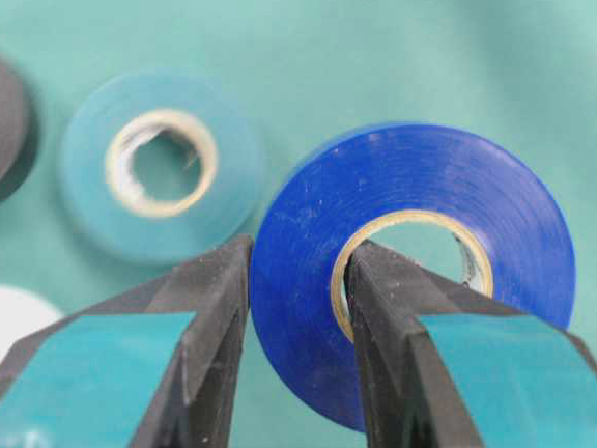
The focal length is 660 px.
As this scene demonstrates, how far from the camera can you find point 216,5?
0.256 metres

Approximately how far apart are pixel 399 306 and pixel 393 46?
17.8 cm

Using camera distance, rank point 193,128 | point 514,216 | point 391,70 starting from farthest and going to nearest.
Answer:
point 391,70, point 193,128, point 514,216

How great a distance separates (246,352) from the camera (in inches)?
9.82

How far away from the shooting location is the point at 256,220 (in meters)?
0.251

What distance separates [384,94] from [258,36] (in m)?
0.053

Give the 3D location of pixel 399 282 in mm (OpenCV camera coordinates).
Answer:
(17, 10, 112)

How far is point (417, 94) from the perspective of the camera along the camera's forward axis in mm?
255

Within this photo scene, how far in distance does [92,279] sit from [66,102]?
0.227 feet

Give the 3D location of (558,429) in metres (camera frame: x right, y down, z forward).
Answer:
(0.026, 0.021, 0.067)

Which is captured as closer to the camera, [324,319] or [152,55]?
[324,319]

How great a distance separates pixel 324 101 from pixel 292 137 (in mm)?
19

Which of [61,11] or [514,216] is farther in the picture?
[61,11]

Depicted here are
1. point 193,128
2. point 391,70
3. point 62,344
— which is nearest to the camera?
point 62,344

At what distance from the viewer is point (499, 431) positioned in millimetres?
68

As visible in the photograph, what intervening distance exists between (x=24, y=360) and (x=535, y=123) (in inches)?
8.76

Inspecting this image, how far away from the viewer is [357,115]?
0.835 feet

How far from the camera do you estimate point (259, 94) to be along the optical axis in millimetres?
254

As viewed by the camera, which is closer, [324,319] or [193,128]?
[324,319]

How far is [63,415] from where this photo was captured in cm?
6.9

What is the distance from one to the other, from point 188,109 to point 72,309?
8.8 centimetres

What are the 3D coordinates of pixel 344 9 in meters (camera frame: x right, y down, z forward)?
(0.018, -0.083, 0.257)

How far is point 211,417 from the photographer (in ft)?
0.412
